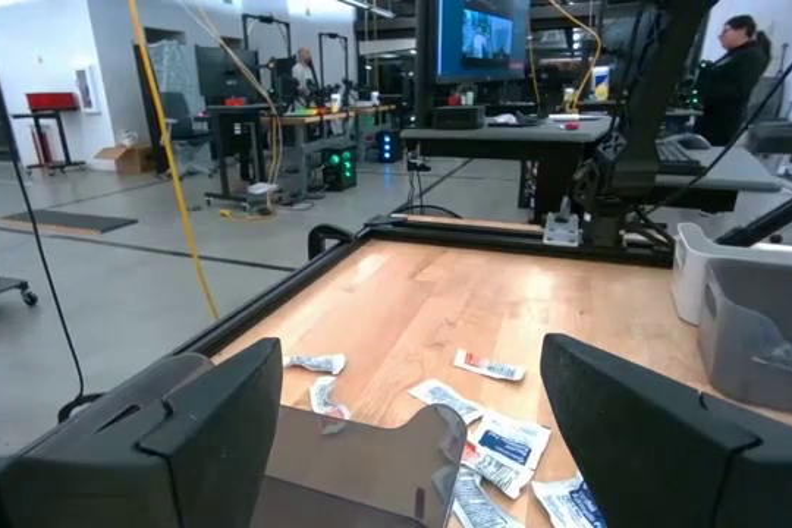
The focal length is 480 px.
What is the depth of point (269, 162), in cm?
480.8
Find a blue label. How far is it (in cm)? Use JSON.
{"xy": [509, 448], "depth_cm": 33.2}
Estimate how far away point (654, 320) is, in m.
0.51
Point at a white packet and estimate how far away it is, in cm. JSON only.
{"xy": [434, 393], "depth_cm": 39.6}
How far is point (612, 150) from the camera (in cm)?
63.4
